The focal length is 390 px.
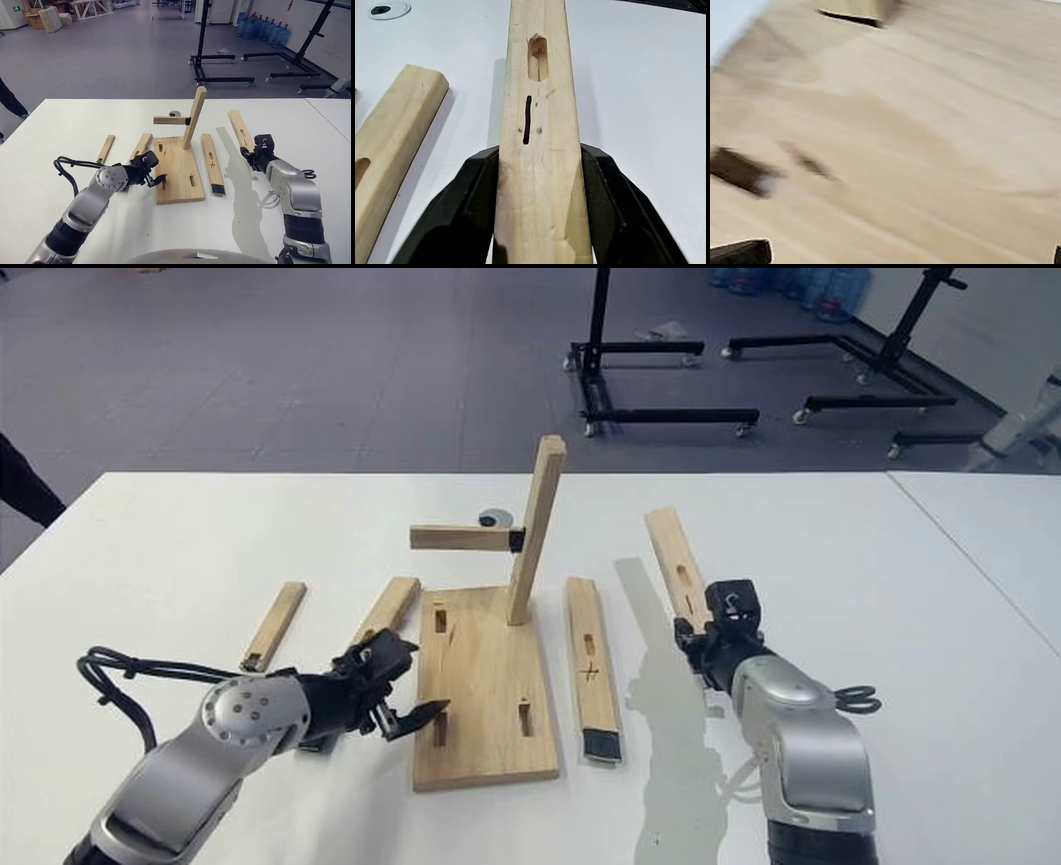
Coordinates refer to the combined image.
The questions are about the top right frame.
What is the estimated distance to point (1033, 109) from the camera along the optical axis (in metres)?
0.149

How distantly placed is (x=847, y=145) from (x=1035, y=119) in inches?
2.82

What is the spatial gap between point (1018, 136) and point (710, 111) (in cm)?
12.9

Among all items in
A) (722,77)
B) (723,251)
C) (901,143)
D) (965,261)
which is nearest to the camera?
(723,251)

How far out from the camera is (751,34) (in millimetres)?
211

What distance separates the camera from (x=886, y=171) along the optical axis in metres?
0.147

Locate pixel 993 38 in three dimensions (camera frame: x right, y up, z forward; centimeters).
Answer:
(4.6, 3.8, 17.4)

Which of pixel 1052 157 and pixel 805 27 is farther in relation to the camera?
pixel 805 27

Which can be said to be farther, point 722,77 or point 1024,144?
point 722,77

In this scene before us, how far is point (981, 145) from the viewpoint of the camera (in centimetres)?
14.4

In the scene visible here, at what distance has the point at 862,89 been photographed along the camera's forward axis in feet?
0.572

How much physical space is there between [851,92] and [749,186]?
0.184ft

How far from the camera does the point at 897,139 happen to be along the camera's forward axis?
155mm

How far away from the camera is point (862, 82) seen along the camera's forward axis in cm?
17.7

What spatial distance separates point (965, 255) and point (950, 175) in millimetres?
31

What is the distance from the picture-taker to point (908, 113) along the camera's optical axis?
6.36 inches

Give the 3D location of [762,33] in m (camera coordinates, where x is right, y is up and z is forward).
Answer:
(-0.057, 0.044, 0.209)
